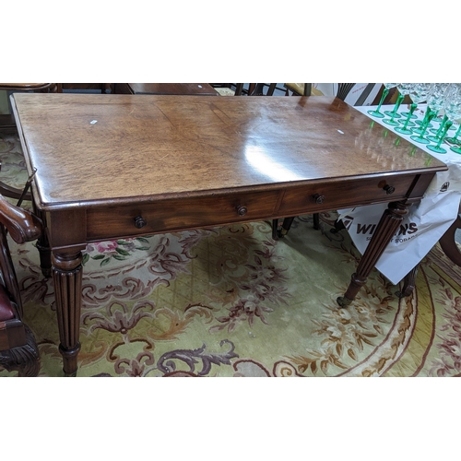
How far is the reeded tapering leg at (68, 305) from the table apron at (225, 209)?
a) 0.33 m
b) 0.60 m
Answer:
b)
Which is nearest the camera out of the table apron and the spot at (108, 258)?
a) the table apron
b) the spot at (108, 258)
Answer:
a)
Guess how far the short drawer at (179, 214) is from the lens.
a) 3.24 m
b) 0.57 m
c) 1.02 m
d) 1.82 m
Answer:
d)
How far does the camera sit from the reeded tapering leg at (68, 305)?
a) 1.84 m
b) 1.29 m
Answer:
a)
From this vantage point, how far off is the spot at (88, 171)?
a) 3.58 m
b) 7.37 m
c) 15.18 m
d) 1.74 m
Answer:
d)
